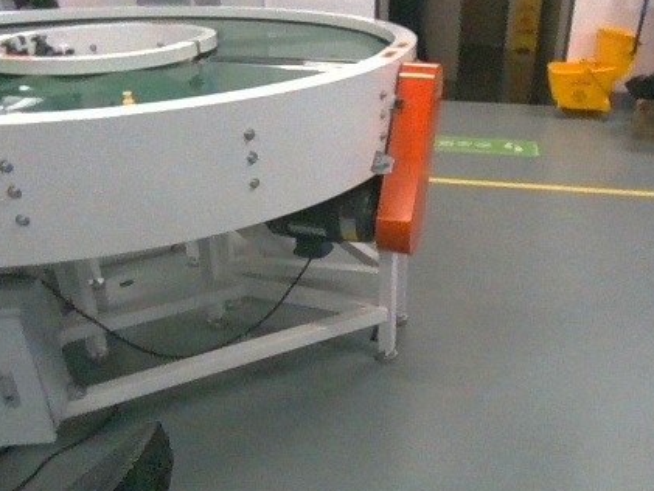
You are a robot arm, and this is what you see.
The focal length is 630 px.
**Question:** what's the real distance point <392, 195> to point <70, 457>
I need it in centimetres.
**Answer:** As the crow flies, point <392, 195> to point <70, 457> is 97 centimetres.

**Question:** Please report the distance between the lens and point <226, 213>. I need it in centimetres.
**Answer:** Seen from the camera, point <226, 213> lies at a depth of 115 centimetres.

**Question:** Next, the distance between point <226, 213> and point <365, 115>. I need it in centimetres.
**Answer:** In the real scene, point <226, 213> and point <365, 115> are separated by 38 centimetres, point to point.

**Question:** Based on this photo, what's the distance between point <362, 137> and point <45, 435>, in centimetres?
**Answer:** Straight-line distance, point <362, 137> to point <45, 435>: 90 centimetres.

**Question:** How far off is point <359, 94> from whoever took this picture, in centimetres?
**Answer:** Point <359, 94> lies at roughly 129 centimetres from the camera.

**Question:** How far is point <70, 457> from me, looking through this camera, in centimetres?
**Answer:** From the lens, point <70, 457> is about 149 centimetres away.

